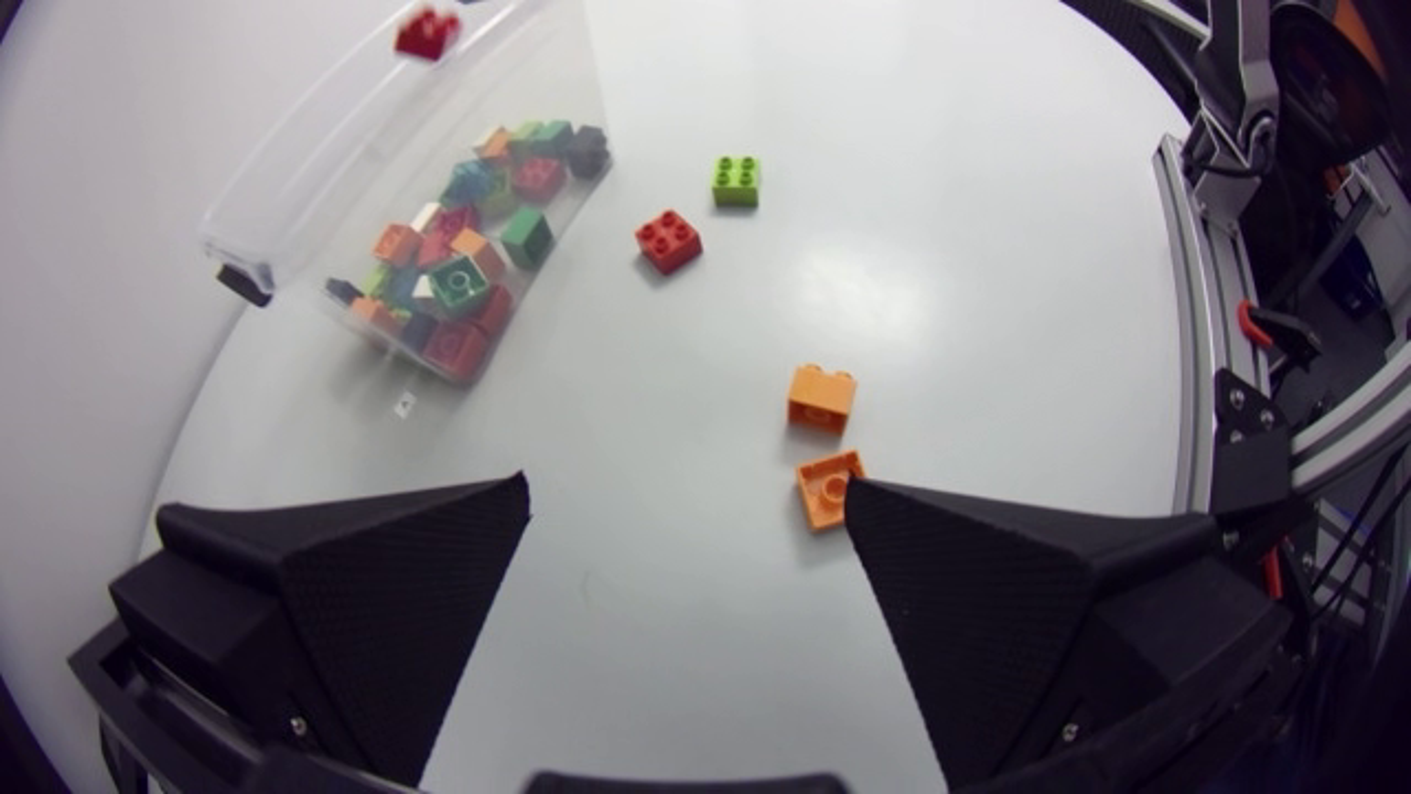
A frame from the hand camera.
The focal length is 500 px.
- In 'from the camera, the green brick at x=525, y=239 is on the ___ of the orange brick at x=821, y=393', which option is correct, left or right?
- Left
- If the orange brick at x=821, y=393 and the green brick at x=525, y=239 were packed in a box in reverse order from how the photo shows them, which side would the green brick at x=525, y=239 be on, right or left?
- Right
